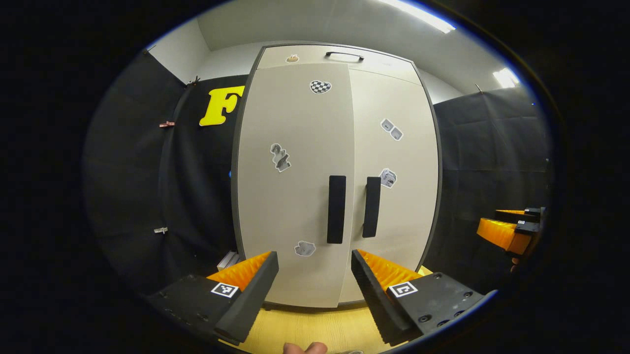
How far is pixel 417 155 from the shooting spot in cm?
32.0

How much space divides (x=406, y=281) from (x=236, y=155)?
0.374 metres

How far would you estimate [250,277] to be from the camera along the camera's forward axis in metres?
0.089

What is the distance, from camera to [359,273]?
11.1 centimetres

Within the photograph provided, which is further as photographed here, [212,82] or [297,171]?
[212,82]

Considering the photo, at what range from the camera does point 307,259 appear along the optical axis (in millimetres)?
321

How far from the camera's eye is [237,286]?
69mm

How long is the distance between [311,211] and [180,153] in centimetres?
95.4

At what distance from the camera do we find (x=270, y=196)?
0.319m

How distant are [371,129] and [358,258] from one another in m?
0.297

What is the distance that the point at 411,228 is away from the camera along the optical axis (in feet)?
1.060

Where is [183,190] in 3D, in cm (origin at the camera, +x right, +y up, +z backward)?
(-79.4, -7.4, -71.4)

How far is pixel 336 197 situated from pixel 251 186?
18.2cm

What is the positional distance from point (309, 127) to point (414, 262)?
1.660ft

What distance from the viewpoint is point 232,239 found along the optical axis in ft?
2.639

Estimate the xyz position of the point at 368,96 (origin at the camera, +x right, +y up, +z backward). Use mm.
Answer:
(132, 229, -316)

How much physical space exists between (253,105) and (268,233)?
0.340 meters

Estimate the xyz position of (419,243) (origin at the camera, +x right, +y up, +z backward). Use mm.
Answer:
(289, -201, -329)

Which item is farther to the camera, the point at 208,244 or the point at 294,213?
the point at 208,244

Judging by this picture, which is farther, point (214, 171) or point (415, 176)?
point (214, 171)

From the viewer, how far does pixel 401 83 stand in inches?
12.37
